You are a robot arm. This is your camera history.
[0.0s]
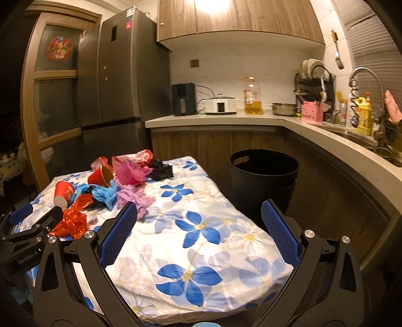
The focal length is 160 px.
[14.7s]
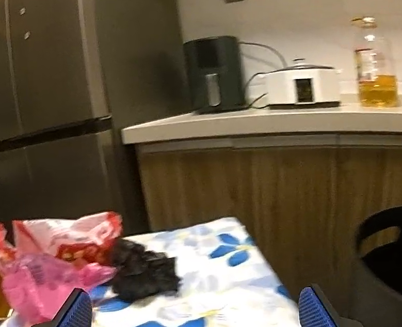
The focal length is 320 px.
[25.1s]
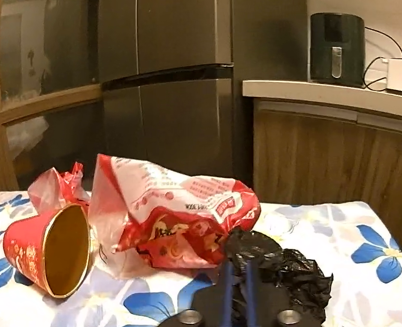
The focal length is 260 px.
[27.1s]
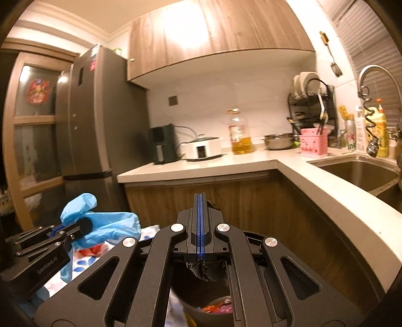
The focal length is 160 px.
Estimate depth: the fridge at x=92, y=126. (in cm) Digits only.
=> 77.1
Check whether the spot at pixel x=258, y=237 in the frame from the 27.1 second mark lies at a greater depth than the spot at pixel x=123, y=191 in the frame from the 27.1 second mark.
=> No.
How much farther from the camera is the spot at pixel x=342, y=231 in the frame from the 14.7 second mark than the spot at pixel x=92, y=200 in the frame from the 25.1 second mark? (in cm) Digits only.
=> 57.8
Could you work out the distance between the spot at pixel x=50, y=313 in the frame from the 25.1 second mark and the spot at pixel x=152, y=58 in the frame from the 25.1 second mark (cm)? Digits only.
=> 81.3
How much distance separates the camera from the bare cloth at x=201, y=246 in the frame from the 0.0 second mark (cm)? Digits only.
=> 24.9
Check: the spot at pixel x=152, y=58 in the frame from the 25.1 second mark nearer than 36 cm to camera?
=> No.
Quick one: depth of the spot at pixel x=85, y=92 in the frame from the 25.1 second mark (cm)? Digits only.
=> 113.4
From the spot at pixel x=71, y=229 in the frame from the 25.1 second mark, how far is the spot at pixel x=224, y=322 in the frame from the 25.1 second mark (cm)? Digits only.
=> 19.1
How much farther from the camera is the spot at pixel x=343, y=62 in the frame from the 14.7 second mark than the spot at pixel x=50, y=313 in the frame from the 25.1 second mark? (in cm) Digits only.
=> 101.5
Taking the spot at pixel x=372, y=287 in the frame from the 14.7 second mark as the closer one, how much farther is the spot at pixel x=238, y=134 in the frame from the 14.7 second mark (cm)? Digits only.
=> 66.0
